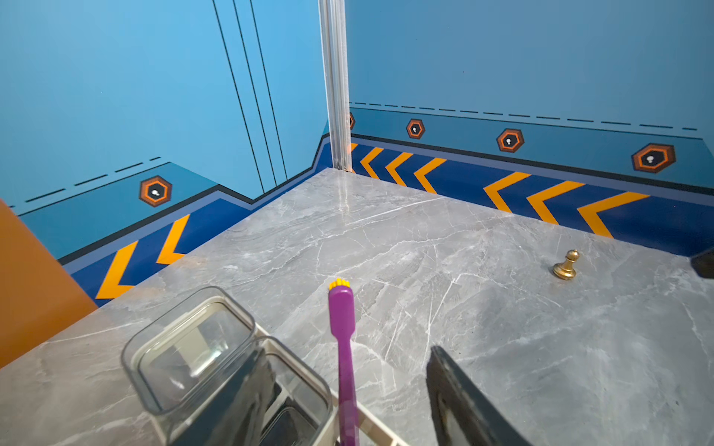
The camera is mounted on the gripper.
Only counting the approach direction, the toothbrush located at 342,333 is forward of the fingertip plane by 2.3 centimeters.
